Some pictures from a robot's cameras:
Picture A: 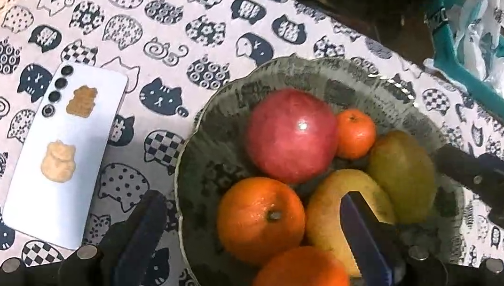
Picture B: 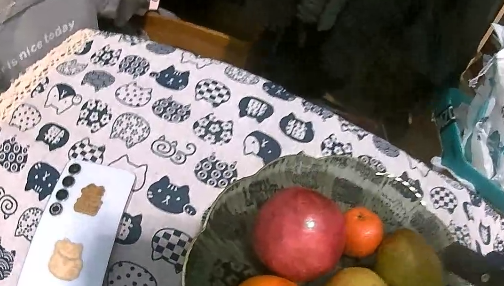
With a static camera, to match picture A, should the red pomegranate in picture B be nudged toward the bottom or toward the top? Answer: Toward the top
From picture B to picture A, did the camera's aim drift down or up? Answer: Down
